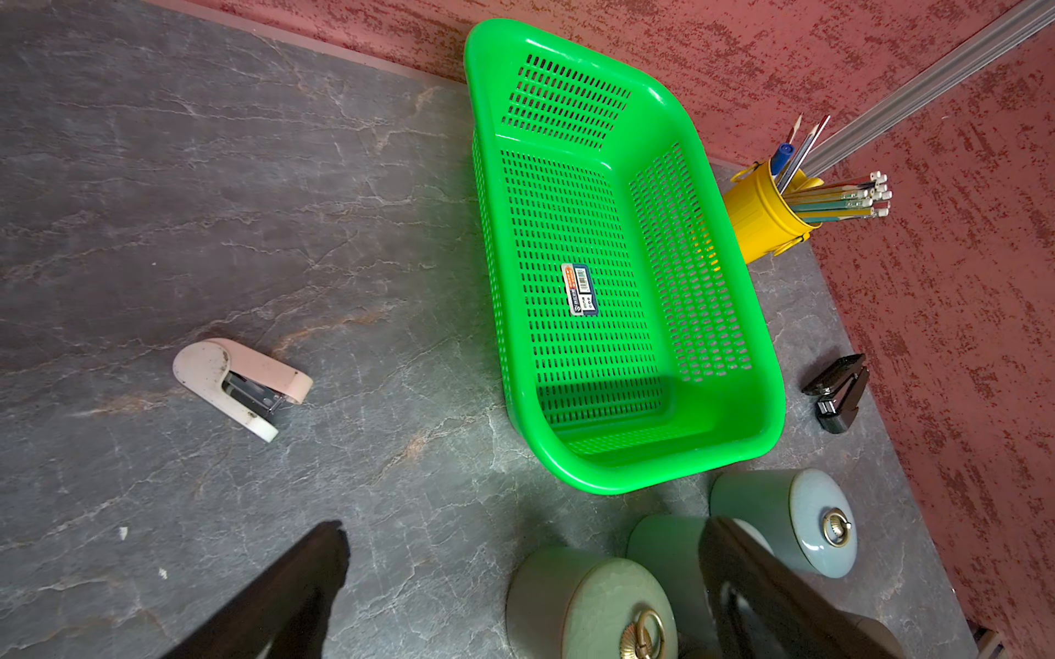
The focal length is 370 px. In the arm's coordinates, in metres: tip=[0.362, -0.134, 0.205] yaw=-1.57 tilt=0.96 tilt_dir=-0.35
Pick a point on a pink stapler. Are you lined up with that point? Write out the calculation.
Pink stapler: at (243, 383)
Where the gripper would land if lowered straight down: (400, 513)
Error right in the picture ≈ -0.105 m
Error up in the picture ≈ 0.070 m
Picture right, in the arm's axes = (cos(yaw), sin(yaw)) = (cos(-1.57), sin(-1.57)) = (0.001, -1.000)
Picture up, in the arm's axes = (-sin(yaw), cos(yaw)) = (1.000, 0.001)
Move = error right × picture right + error up × picture up = -0.105 × (0.001, -1.000) + 0.070 × (1.000, 0.001) = (0.070, 0.105) m
Target = tip + move = (0.362, -0.134) + (0.070, 0.105) = (0.432, -0.029) m
Distance to move = √(0.070² + 0.105²) = 0.126 m
Lined up (within 0.02 m)? 0.126 ≥ 0.02, so no
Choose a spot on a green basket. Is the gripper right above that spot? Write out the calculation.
Green basket: at (646, 387)
Where the gripper would land if lowered straight down: (400, 513)
Error right in the picture ≈ 0.234 m
Error up in the picture ≈ 0.108 m
Picture right, in the arm's axes = (cos(yaw), sin(yaw)) = (cos(-1.57), sin(-1.57)) = (0.001, -1.000)
Picture up, in the arm's axes = (-sin(yaw), cos(yaw)) = (1.000, 0.001)
Move = error right × picture right + error up × picture up = 0.234 × (0.001, -1.000) + 0.108 × (1.000, 0.001) = (0.108, -0.234) m
Target = tip + move = (0.362, -0.134) + (0.108, -0.234) = (0.470, -0.368) m
Distance to move = √(0.108² + (-0.234)²) = 0.258 m
Lined up (within 0.02 m)? 0.258 ≥ 0.02, so no
